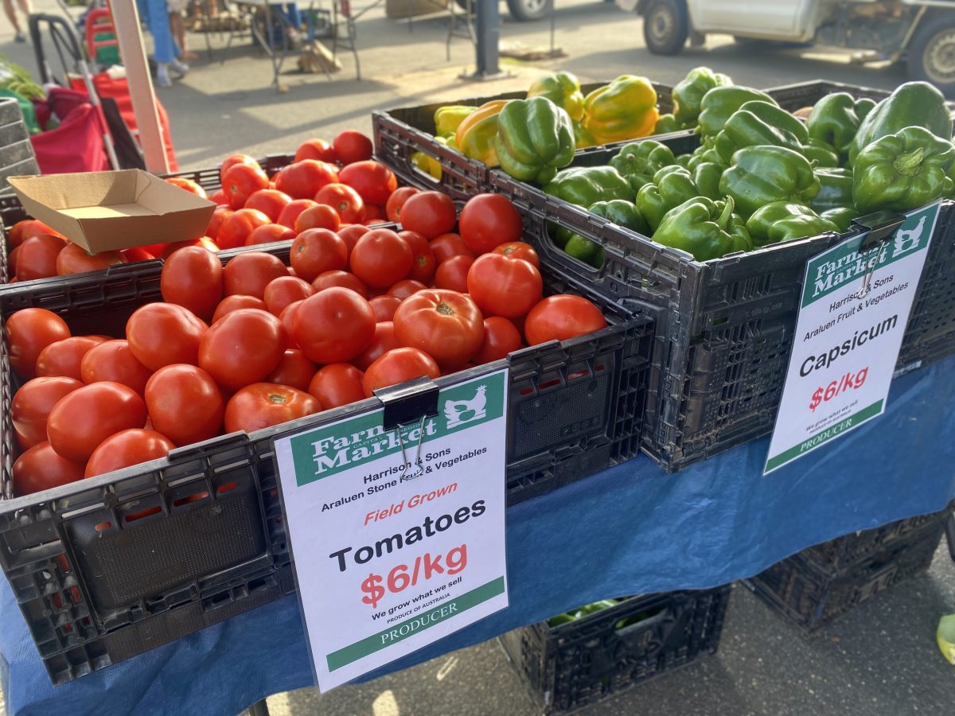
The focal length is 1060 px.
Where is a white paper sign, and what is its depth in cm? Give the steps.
Location: (398, 529)
Edge pixels: (321, 686), (487, 374)
Size in pixels = sqrt((487 - 321)**2 + (686 - 374)**2) = 353 px
True size ~ 30.6 cm
Depth = focal length * true size / size in pixels = 1060 * 30.6 / 353 = 91.9 cm
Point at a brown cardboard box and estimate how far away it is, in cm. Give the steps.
Location: (114, 207)
Edge pixels: (17, 194), (208, 219)
Size in pixels = sqrt((208 - 17)**2 + (219 - 194)**2) = 193 px
True size ~ 22.9 cm
Depth = focal length * true size / size in pixels = 1060 * 22.9 / 193 = 125.8 cm
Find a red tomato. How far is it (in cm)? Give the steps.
Location: (92, 418)
Edge pixels: (48, 439), (138, 395)
Size in pixels = sqrt((138 - 48)**2 + (439 - 395)**2) = 100 px
True size ~ 8.7 cm
Depth = focal length * true size / size in pixels = 1060 * 8.7 / 100 = 92.2 cm
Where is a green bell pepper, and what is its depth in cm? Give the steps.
Location: (703, 229)
Edge pixels: (660, 224), (748, 233)
Size in pixels = sqrt((748 - 660)**2 + (233 - 224)**2) = 88 px
True size ~ 9.1 cm
Depth = focal length * true size / size in pixels = 1060 * 9.1 / 88 = 109.6 cm
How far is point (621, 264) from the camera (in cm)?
108.8
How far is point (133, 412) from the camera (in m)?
0.946
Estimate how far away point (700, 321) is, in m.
0.997
